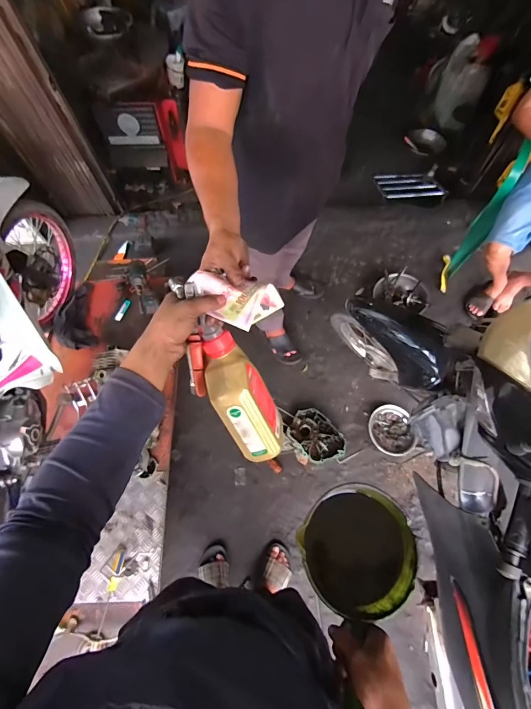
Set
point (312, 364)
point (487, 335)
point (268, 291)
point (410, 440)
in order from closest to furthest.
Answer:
point (268, 291), point (487, 335), point (410, 440), point (312, 364)

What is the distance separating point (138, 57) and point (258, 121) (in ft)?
5.188

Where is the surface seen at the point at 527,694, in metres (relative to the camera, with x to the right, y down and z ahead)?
(0.465, 0.603, 0.607)

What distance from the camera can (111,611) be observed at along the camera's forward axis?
108.5cm

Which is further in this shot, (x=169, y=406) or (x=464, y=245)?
(x=464, y=245)

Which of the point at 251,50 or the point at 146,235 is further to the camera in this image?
the point at 146,235

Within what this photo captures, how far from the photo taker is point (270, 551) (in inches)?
50.96

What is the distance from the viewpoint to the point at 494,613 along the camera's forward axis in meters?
0.718

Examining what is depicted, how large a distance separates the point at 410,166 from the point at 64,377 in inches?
99.72

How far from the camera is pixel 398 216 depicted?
205.2cm

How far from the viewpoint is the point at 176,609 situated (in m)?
0.447

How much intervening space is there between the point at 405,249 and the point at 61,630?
87.04 inches

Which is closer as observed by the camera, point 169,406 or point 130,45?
point 169,406

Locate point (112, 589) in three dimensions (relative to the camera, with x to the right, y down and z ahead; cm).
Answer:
(-49.0, 75.3, 109.6)

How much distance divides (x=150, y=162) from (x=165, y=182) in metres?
0.135

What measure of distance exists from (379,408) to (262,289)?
1203 mm

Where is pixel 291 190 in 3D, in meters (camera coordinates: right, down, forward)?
(0.064, -0.399, 0.832)

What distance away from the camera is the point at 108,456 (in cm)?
38.8

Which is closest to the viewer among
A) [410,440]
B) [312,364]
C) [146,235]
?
[410,440]

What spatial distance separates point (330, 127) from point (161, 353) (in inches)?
25.72

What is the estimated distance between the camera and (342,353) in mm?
1687

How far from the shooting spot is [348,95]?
726mm

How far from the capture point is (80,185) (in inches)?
77.50
